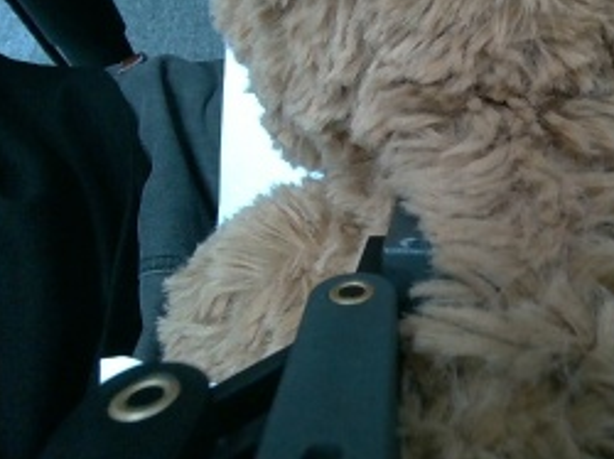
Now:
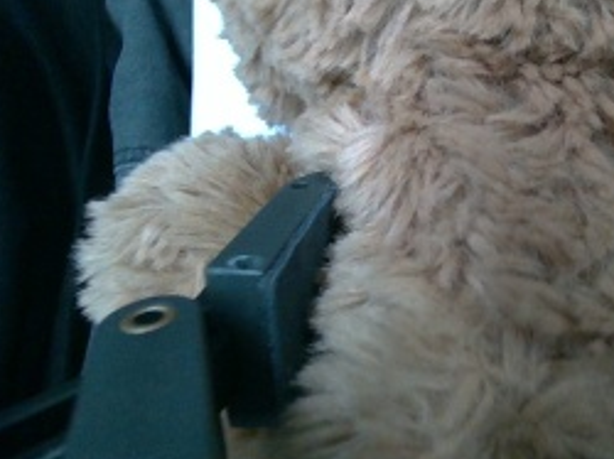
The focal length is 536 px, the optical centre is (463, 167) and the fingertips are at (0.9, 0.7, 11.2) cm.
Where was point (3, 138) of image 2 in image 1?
[51, 255]
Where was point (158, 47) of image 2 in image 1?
[181, 169]
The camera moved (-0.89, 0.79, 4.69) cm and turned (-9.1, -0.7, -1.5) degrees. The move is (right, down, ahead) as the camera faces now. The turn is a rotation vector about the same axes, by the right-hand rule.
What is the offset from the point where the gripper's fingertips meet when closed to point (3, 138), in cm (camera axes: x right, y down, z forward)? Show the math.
Same point in image 1: (51, 255)
Lens distortion: small
With the camera's turn undone = (51, 255) rotated by (9.1, 0.7, 1.5) degrees = (65, 158)
Disparity in x = 65 - 3 = 62 px
Pixels from centre = 65 - 463 = -398 px
Depth = (focal length · move right - pixels from centre · move ahead) / disparity = (536 · (-0.89) - (-398) · 4.69) / 62 = (-477.04 - (-1866.62)) / 62 = 1389.58 / 62 = 22.4 cm
Right of the camera ≈ -19.5 cm
Down from the camera ≈ -1.2 cm
Offset = (right, down, depth) - fingertips = (-19.5, -1.2, 22.4) - (0.9, 0.7, 11.2) = (-20.4, -1.9, 11.2) cm
Is that point where the fingertips would close? no
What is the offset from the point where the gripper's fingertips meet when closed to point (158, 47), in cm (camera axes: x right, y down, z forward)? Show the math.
Same point in image 1: (181, 169)
Lens distortion: small
With the camera's turn undone = (181, 169) rotated by (9.1, 0.7, 1.5) degrees = (187, 76)
Disparity in x = 187 - 158 = 29 px
Pixels from centre = 187 - 463 = -276 px
Depth = (focal length · move right - pixels from centre · move ahead) / disparity = (536 · (-0.89) - (-276) · 4.69) / 29 = (-477.04 - (-1294.44)) / 29 = 817.4 / 29 = 28.2 cm
Right of the camera ≈ -16.2 cm
Down from the camera ≈ -6.3 cm
Offset = (right, down, depth) - fingertips = (-16.2, -6.3, 28.2) - (0.9, 0.7, 11.2) = (-17.1, -7.0, 17.0) cm
Is that point where the fingertips would close? no
